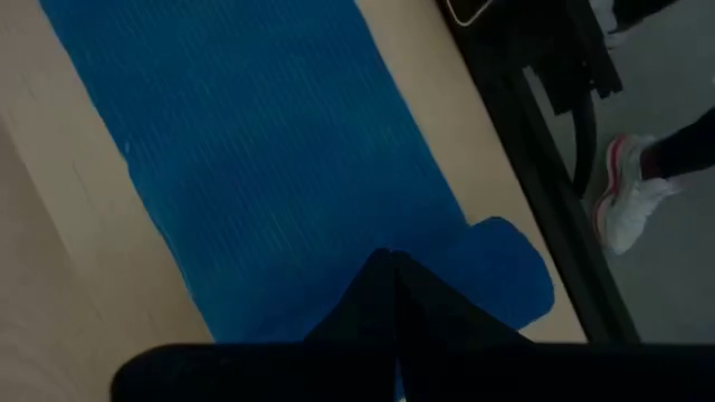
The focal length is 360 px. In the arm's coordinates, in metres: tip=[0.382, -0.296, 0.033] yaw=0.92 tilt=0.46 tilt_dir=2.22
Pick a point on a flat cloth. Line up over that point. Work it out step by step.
Flat cloth: at (334, 241)
Going straight down, the gripper lands at: (379, 262)
Offset right in the picture ≈ -0.016 m
Offset up in the picture ≈ 0.008 m
Picture right, in the arm's axes = (cos(yaw), sin(yaw)) = (cos(0.92), sin(0.92)) = (0.606, 0.796)
Picture up, in the arm's axes = (-sin(yaw), cos(yaw)) = (-0.796, 0.606)
Move = offset right · picture right + offset up · picture up = -0.016 · (0.606, 0.796) + 0.008 · (-0.796, 0.606) = (-0.016, -0.008) m
New position = tip + move = (0.382, -0.296) + (-0.016, -0.008) = (0.366, -0.304) m
Length of the move = √((-0.016)² + (-0.008)²) = 0.018 m
Lined up already (within 0.02 m)? 0.018 < 0.02, so yes
